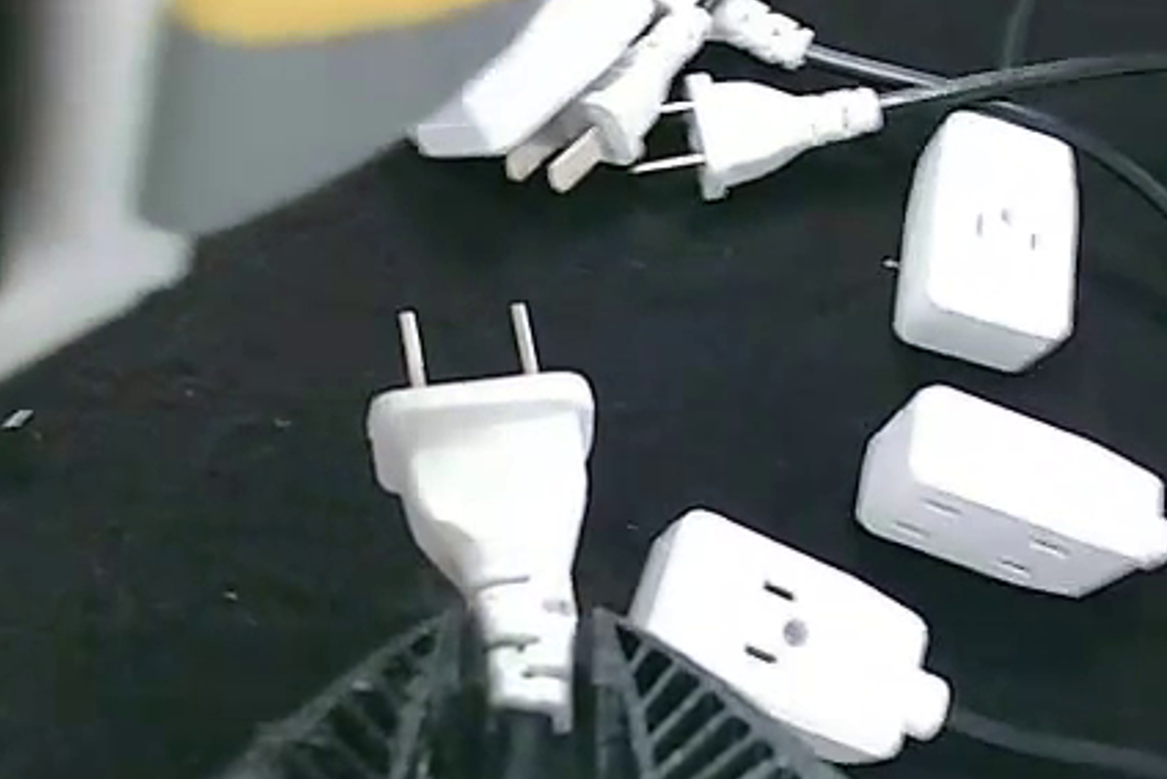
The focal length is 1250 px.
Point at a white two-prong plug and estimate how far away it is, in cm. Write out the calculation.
Pixel: (483, 458)
Edge pixels: (406, 505), (582, 519)
Size in pixels = sqrt((582 - 406)^2 + (519 - 505)^2) = 177 px
Real size ≈ 1.8 cm
Depth = focal length * real size / size in pixels = 1250 * 1.8 / 177 = 12.7 cm
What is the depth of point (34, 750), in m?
0.201
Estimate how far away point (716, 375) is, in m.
0.246
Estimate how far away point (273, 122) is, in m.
0.086
